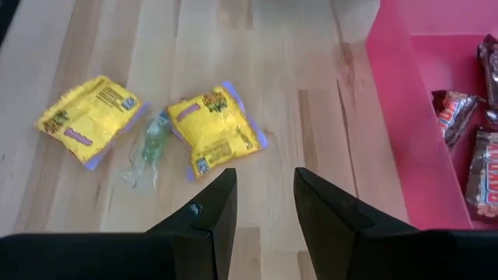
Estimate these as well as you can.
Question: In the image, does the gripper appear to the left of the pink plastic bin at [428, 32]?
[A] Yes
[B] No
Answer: [A] Yes

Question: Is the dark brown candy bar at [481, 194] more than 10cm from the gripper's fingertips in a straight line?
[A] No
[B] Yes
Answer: [B] Yes

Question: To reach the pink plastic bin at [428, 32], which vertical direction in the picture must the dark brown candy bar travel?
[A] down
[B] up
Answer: [B] up

